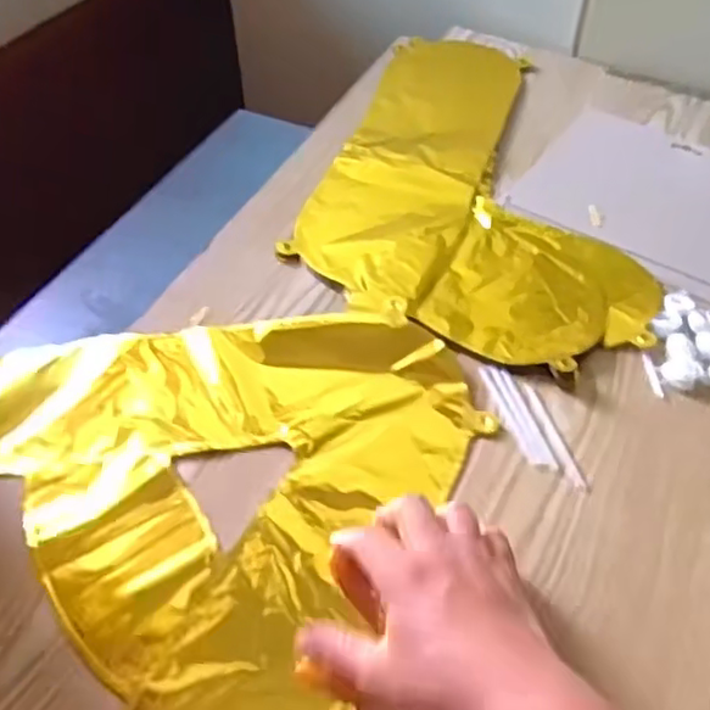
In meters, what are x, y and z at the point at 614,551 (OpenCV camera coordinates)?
(0.149, 0.113, 0.441)

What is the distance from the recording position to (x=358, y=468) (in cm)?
46.9

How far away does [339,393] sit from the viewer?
0.510 m

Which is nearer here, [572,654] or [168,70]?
[572,654]

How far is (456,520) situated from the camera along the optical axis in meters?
0.402

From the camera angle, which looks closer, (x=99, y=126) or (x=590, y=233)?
(x=590, y=233)

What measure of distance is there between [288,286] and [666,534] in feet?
1.027

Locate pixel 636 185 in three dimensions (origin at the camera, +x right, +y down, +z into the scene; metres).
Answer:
(0.243, -0.146, 0.663)

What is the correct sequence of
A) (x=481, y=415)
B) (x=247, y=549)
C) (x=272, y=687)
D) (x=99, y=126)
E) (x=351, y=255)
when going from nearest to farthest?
(x=272, y=687) → (x=247, y=549) → (x=481, y=415) → (x=351, y=255) → (x=99, y=126)

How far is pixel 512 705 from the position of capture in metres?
0.310

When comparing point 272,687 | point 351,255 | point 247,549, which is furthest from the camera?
point 351,255

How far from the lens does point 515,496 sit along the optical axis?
1.528 feet

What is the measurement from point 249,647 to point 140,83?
874 mm

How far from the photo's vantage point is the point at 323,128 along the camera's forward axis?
72.6cm

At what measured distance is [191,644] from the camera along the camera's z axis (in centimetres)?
40.9

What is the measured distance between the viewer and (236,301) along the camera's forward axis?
57.8 centimetres

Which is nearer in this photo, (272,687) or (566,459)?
(272,687)

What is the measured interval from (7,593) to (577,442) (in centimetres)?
35.1

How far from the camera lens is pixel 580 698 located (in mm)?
311

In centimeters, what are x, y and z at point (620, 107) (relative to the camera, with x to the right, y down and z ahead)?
(25.5, -23.8, 74.0)

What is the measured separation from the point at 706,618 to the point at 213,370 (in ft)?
1.102

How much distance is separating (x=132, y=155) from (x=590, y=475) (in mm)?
833

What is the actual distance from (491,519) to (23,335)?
1.237ft
